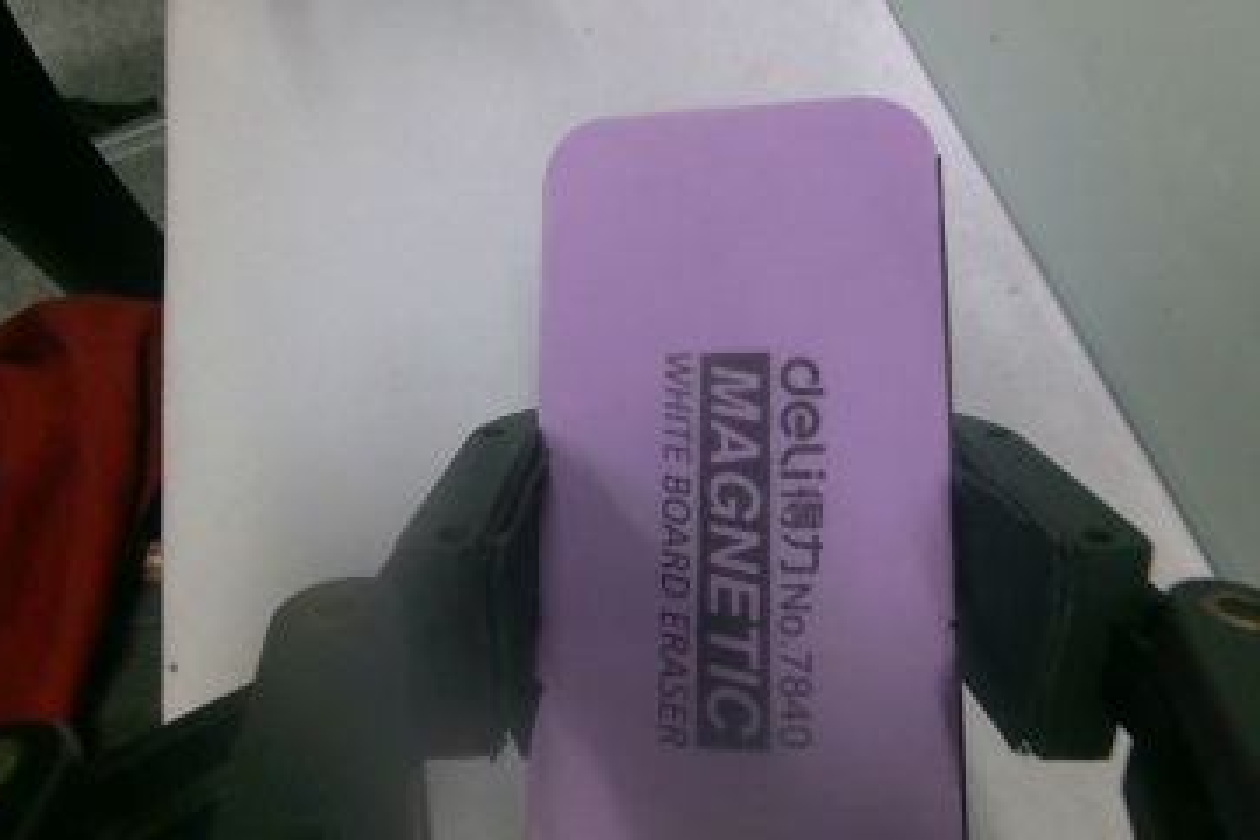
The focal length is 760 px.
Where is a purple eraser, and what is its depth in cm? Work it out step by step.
Pixel: (754, 719)
Opposite edges: (551, 470), (946, 470)
Size in the image = 946 − 551 = 395 px
True size ≈ 4.1 cm
Depth = focal length × true size / size in the image = 760 × 4.1 / 395 = 7.9 cm
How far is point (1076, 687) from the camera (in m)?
0.067
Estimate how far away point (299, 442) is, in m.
0.161
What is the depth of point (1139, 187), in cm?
13.2
